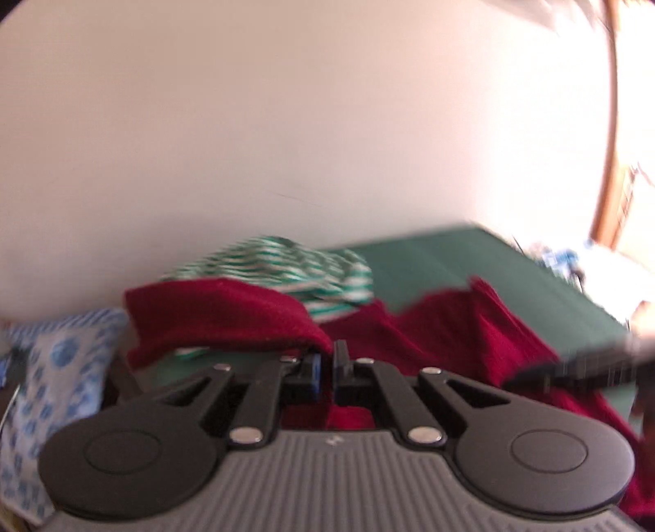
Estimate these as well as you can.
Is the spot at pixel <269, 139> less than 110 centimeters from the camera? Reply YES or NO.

YES

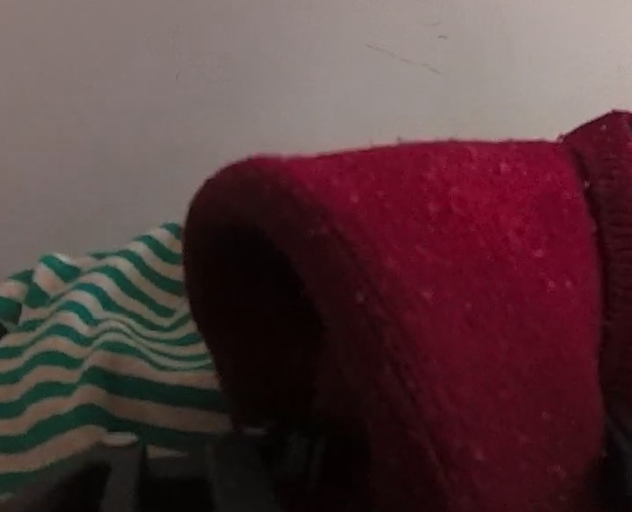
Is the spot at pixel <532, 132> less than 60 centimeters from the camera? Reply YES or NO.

YES

